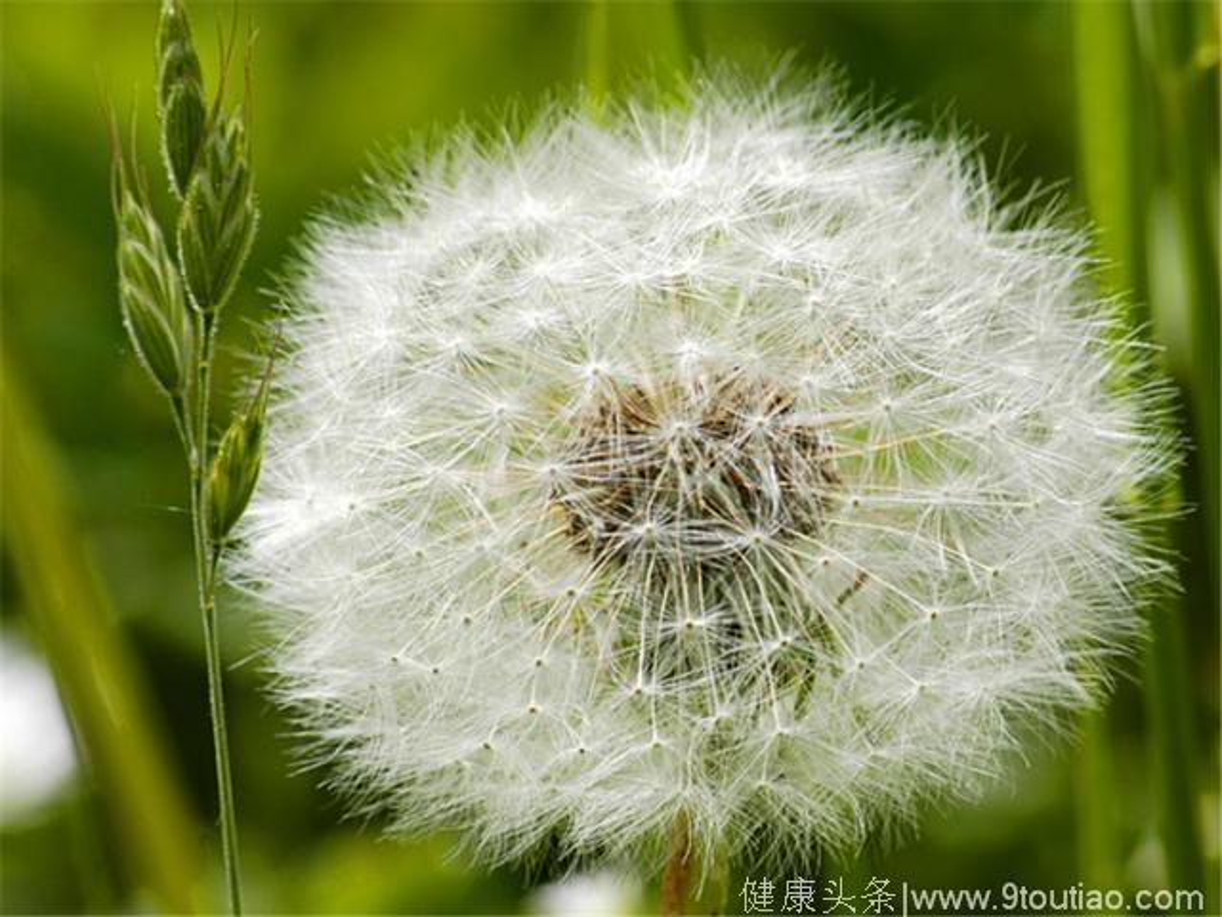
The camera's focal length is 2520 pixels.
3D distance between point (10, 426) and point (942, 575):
5cm
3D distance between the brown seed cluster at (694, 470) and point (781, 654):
1cm
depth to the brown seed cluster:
12cm
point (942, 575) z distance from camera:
12cm
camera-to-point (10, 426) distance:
13cm
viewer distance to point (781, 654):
12cm
